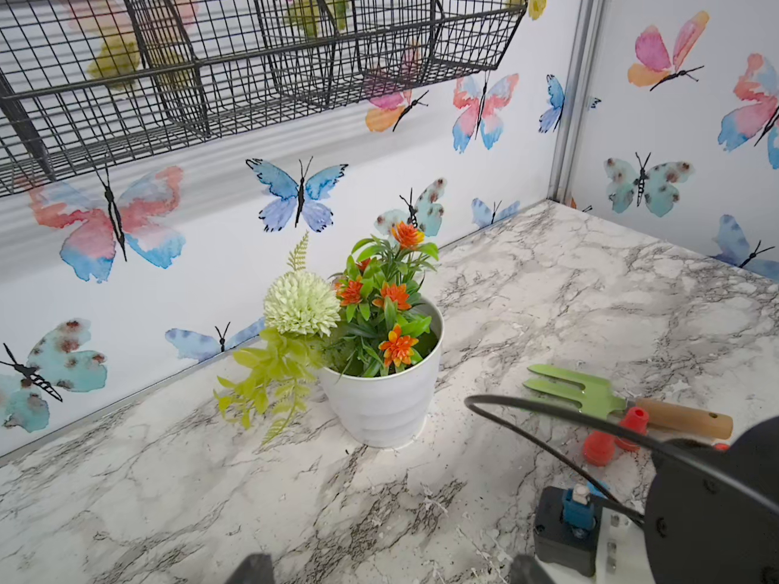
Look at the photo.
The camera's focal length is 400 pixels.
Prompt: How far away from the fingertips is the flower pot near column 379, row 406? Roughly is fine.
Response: I'd put it at 26 centimetres.

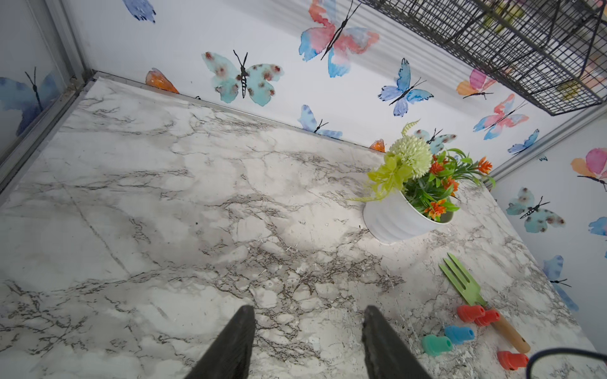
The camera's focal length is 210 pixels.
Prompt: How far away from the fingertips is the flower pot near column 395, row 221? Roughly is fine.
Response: I'd put it at 30 centimetres.

